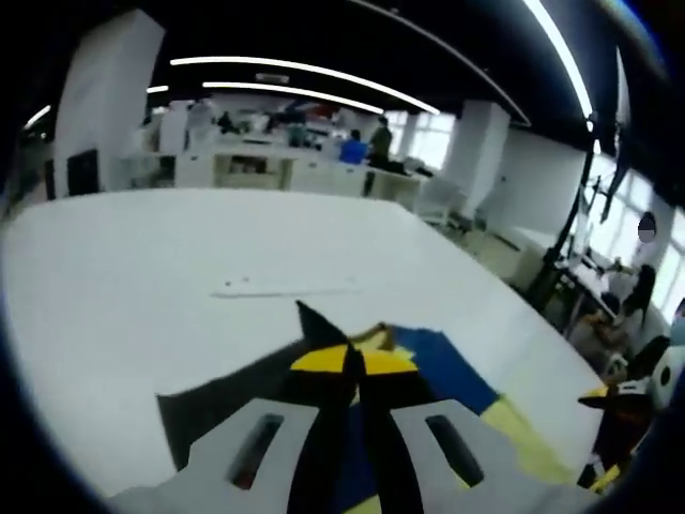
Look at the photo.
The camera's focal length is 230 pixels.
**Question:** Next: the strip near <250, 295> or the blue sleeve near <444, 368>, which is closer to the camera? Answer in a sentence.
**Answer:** Comparing the strip near <250, 295> and the blue sleeve near <444, 368>, the smaller distance from the camera belongs to the blue sleeve.

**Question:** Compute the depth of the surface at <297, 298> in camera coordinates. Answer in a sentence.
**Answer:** From where the picture was taken, the surface at <297, 298> is about 357 millimeters away.

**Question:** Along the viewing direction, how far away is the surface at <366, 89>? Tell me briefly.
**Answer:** The depth at the surface at <366, 89> is 4978 millimeters.

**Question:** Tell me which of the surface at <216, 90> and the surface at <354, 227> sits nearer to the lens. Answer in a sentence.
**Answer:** Between the surface at <216, 90> and the surface at <354, 227>, the lens is nearest to the surface at <354, 227>.

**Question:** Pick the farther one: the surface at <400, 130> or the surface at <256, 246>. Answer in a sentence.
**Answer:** When the surface at <400, 130> and the surface at <256, 246> are compared by camera distance, the farther is the surface at <400, 130>.

